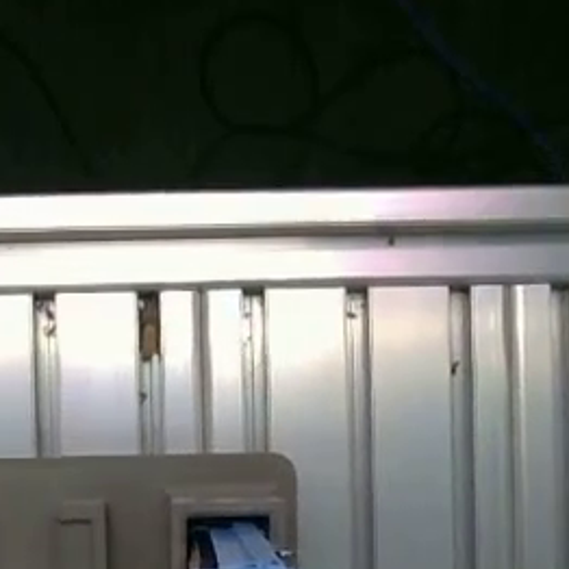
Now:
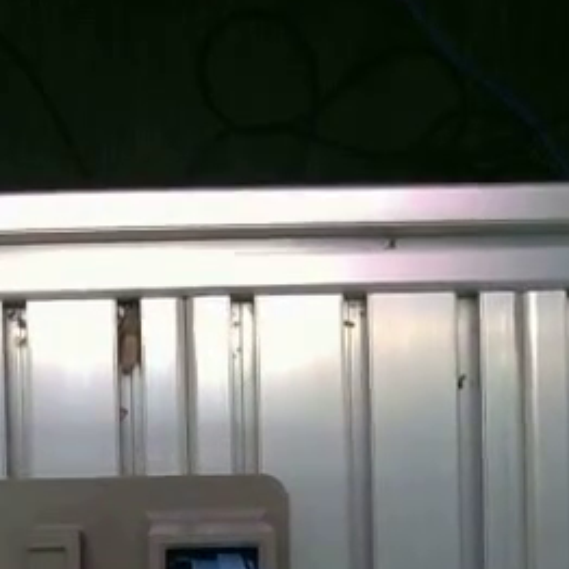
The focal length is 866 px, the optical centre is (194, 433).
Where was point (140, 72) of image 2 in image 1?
[143, 74]
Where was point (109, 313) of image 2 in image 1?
[131, 305]
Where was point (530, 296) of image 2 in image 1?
[518, 289]
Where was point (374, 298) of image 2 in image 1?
[375, 291]
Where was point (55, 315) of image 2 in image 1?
[81, 307]
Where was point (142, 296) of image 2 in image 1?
[161, 289]
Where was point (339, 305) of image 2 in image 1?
[342, 297]
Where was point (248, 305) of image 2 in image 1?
[258, 297]
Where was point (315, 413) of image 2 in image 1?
[321, 397]
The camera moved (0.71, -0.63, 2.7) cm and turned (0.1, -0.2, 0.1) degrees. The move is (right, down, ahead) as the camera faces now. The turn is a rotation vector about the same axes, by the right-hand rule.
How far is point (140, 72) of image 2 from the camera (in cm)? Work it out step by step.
In image 1: (143, 74)
Lens distortion: small
Corrected for the turn = (143, 74) rotated by (-0.1, 0.2, -0.1) degrees = (145, 76)
Disparity in x = 145 - 140 = 5 px, too small to triangulate
Depth ≈ 111.8 cm
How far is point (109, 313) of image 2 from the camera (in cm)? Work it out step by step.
In image 1: (131, 305)
Lens distortion: small
Corrected for the turn = (131, 305) rotated by (-0.1, 0.2, -0.1) degrees = (134, 307)
Disparity in x = 134 - 109 = 25 px
Pixels from centre = 134 - 194 = -60 px
Depth = (focal length * move right - pixels from centre * move ahead) / disparity = (866 * 0.71 - (-60) * 2.7) / 25 = (614.86 - (-162)) / 25 = 776.86 / 25 = 31.1 cm
